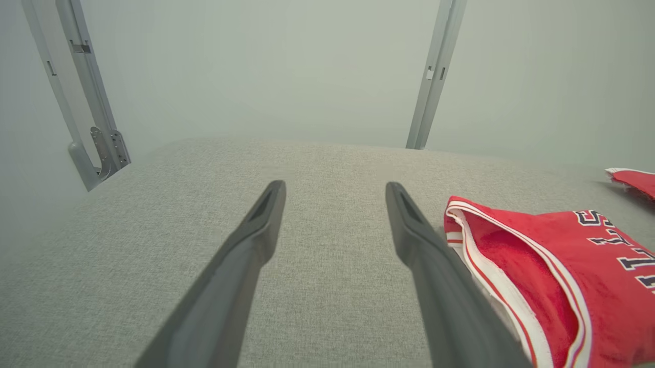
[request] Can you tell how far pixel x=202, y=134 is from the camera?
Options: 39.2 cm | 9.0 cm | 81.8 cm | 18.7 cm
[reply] 81.8 cm
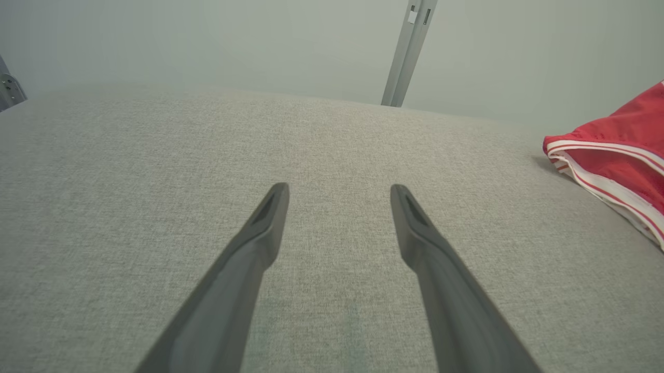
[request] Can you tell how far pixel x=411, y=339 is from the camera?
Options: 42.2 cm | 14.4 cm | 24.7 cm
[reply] 14.4 cm
